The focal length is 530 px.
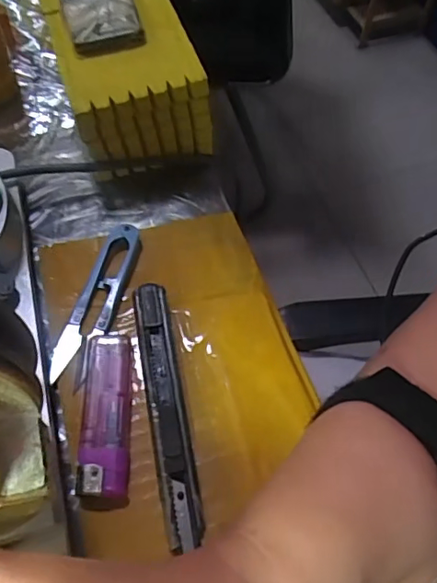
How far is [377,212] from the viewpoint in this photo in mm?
1478

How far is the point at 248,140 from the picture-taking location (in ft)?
4.187

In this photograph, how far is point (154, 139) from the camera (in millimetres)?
340

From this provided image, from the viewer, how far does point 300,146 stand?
4.419 feet

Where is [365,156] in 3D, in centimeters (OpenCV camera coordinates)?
(39.6, -36.2, 140.8)

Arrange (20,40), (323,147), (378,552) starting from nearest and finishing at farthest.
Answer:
1. (378,552)
2. (20,40)
3. (323,147)

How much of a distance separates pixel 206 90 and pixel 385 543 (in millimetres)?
255

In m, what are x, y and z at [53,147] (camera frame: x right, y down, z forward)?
(-0.116, -0.102, 0.374)

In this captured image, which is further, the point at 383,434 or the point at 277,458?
the point at 277,458

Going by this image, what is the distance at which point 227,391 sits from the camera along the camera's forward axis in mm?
280

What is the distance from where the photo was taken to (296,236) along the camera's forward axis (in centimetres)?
143.5

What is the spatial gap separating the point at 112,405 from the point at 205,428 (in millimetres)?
48

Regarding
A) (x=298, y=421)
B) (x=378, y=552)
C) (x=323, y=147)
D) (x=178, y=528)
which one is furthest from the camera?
(x=323, y=147)

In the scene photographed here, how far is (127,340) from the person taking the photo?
0.283 meters

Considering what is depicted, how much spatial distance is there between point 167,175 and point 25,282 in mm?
126

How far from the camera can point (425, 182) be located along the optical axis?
146.1 centimetres

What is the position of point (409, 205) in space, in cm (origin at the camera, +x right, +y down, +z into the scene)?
(53.8, -24.2, 147.5)

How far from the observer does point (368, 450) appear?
0.637ft

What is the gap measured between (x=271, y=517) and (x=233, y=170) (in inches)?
46.79

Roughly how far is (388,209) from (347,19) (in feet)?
2.348

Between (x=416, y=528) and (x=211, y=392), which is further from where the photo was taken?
(x=211, y=392)

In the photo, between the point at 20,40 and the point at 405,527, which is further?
the point at 20,40
